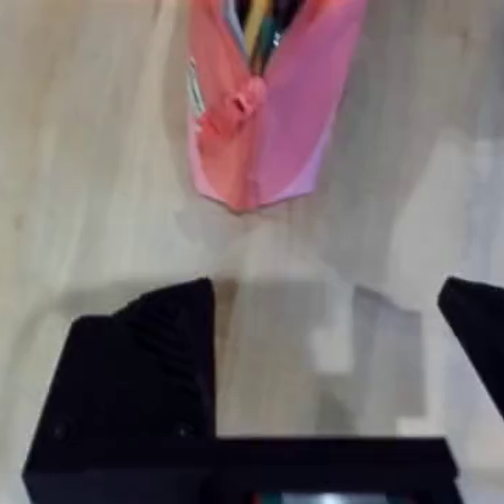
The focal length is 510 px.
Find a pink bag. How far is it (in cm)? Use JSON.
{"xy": [262, 118], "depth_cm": 25.0}
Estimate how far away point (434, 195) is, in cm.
33.5
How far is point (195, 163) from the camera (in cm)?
32.6
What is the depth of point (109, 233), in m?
0.330
